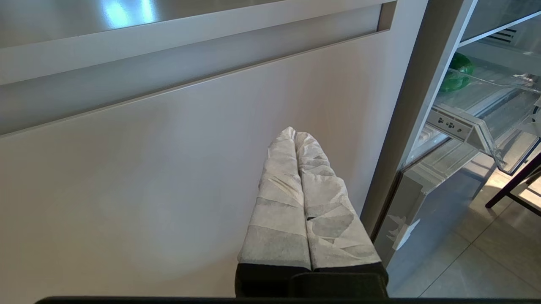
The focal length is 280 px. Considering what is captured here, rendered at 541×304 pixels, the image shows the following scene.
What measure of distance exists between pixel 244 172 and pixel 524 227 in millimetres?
1533

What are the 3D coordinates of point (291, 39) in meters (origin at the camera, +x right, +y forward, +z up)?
(0.020, 0.264, 0.111)

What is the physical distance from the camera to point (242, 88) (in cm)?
25.6

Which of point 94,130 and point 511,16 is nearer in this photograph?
point 94,130

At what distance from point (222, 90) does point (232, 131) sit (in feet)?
0.156

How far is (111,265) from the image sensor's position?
0.275 metres

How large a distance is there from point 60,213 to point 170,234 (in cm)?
11.1

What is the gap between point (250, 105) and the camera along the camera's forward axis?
27.4 centimetres

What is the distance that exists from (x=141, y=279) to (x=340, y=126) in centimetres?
31.4

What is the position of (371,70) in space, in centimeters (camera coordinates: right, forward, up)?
(13.2, 35.7, 11.1)

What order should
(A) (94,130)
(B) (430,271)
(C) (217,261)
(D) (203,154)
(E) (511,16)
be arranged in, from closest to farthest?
(A) (94,130) < (D) (203,154) < (C) (217,261) < (E) (511,16) < (B) (430,271)

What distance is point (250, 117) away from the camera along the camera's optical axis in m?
0.282

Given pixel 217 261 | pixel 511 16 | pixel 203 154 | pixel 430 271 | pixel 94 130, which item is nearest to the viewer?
pixel 94 130

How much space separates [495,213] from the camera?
1296 millimetres

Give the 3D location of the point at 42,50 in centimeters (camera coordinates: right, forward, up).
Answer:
(-12.3, 14.8, 5.7)

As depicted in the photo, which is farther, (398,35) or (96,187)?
(398,35)

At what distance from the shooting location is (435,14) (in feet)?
1.240

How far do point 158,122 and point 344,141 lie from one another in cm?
27.9

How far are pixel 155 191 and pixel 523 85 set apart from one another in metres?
0.914

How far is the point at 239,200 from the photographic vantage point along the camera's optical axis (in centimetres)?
34.2

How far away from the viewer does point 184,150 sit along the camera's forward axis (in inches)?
10.10

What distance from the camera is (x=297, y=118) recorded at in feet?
1.066

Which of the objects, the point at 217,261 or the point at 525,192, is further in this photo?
the point at 525,192
